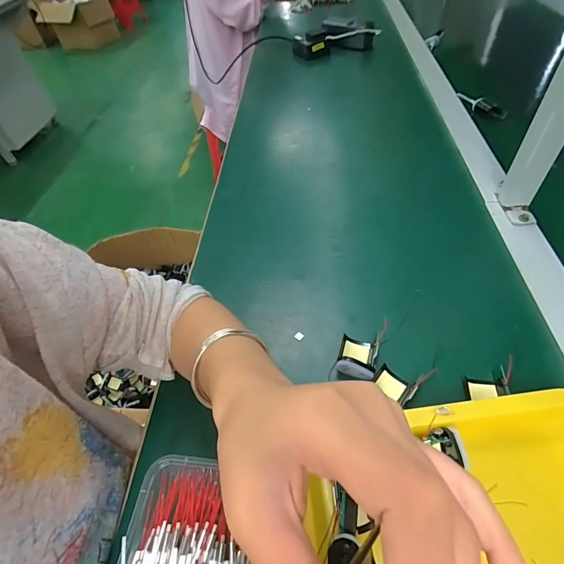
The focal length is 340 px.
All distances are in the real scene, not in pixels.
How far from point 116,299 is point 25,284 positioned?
0.206 ft

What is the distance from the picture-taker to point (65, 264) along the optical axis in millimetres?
233

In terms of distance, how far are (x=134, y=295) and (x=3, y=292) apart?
0.084m

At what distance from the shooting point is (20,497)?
195 mm

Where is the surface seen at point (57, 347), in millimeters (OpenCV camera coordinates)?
(-142, 41, 217)

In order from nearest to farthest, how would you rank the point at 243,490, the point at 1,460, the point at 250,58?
the point at 243,490, the point at 1,460, the point at 250,58

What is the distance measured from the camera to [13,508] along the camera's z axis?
191 mm

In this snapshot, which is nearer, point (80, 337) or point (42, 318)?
point (42, 318)

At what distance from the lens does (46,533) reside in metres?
0.202

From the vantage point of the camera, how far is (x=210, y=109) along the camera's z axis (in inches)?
51.63

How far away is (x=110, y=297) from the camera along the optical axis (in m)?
0.252

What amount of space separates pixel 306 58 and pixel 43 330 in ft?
3.048

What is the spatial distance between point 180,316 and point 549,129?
0.451 metres

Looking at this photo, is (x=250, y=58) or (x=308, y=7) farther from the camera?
(x=308, y=7)

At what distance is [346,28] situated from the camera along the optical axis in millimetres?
814

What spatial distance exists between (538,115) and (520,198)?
10.1 cm

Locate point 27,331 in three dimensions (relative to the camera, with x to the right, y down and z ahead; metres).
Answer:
(-0.157, 0.031, 0.213)

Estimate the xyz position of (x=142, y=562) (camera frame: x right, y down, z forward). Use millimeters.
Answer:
(-88, 176, 216)

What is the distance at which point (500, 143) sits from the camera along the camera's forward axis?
0.647m

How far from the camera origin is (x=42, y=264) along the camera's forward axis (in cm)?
22.1

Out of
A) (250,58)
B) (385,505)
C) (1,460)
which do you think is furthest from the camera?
(250,58)

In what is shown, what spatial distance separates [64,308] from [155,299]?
70mm

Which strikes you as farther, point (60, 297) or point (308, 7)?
point (308, 7)
